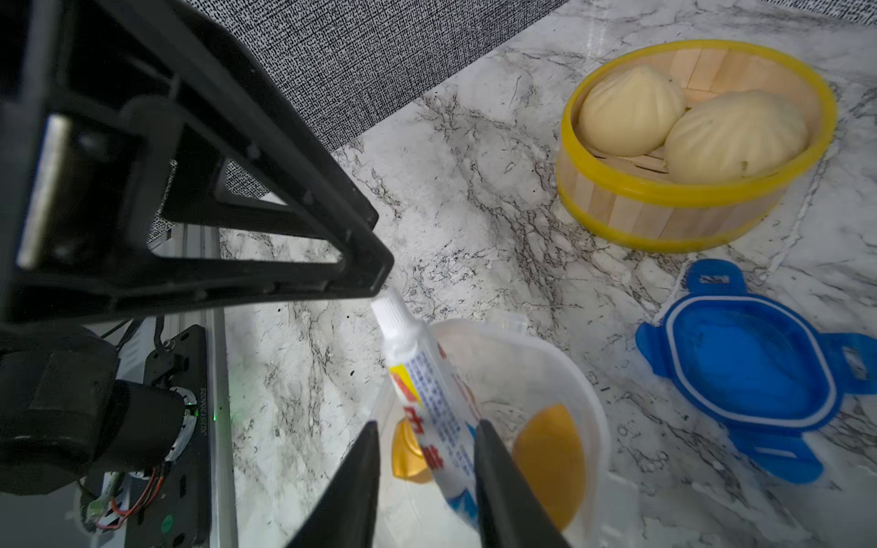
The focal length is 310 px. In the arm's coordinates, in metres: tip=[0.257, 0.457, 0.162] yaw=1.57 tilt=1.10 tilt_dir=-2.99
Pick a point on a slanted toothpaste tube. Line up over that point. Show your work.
Slanted toothpaste tube: pixel (416, 375)
Going straight down, the gripper lands at: (435, 443)
Gap right in the image ≈ -0.003 m
Gap up in the image ≈ 0.017 m
Image right, in the arm's axes = (cos(yaw), sin(yaw)) = (cos(1.57), sin(1.57)) = (0.001, 1.000)
Image up, in the arm's axes = (-sin(yaw), cos(yaw)) = (-1.000, 0.001)
Move = gap right × image right + gap up × image up = -0.003 × (0.001, 1.000) + 0.017 × (-1.000, 0.001) = (-0.017, -0.003) m
Goal = tip + move = (0.257, 0.457) + (-0.017, -0.003) = (0.240, 0.454) m
Distance to move = √((-0.017)² + (-0.003)²) = 0.017 m
Lined up already (within 0.02 m)? 0.017 < 0.02, so yes
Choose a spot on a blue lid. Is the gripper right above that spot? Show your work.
Blue lid: pixel (741, 380)
Going straight down, the gripper lands at: (435, 443)
Gap right in the image ≈ 0.163 m
Gap up in the image ≈ 0.044 m
Image right, in the arm's axes = (cos(yaw), sin(yaw)) = (cos(1.57), sin(1.57)) = (0.001, 1.000)
Image up, in the arm's axes = (-sin(yaw), cos(yaw)) = (-1.000, 0.001)
Move = gap right × image right + gap up × image up = 0.163 × (0.001, 1.000) + 0.044 × (-1.000, 0.001) = (-0.044, 0.163) m
Goal = tip + move = (0.257, 0.457) + (-0.044, 0.163) = (0.213, 0.620) m
Distance to move = √((-0.044)² + 0.163²) = 0.169 m
Lined up (within 0.02 m)? 0.169 ≥ 0.02, so no
